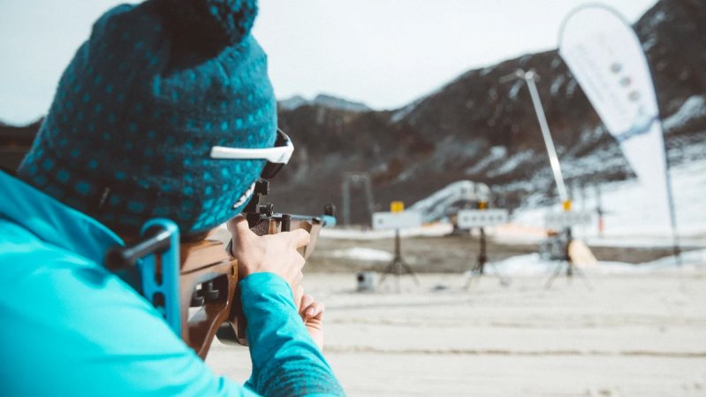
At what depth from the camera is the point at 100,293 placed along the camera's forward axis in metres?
0.51

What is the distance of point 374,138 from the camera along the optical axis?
39.2m

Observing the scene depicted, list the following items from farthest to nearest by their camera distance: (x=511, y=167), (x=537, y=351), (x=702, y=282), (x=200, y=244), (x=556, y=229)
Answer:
(x=511, y=167)
(x=556, y=229)
(x=702, y=282)
(x=537, y=351)
(x=200, y=244)

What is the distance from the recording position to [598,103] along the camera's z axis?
9.34 metres

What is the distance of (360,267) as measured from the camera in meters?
10.4

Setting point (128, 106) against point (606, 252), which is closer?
point (128, 106)

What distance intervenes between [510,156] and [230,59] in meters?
33.1

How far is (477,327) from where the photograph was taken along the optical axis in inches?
183

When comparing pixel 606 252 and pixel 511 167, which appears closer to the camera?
pixel 606 252

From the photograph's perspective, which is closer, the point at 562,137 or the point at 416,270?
the point at 416,270

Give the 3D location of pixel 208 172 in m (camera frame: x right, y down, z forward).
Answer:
(-0.18, -0.03, 0.67)

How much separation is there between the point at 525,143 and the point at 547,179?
6237 millimetres

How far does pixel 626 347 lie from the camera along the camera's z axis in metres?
3.93

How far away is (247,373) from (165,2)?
9.69 ft

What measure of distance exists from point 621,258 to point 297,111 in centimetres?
3258

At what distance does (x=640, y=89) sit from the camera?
8781 millimetres

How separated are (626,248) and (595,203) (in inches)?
390

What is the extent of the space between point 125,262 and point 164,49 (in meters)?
0.26

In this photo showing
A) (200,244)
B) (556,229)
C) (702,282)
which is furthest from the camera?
(556,229)

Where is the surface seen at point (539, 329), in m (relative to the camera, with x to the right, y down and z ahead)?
(1.63, 1.14, 4.60)

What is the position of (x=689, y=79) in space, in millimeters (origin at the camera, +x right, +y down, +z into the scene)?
(18587, -6586, 29109)

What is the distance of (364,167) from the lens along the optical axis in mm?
37531

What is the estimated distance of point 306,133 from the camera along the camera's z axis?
40281mm
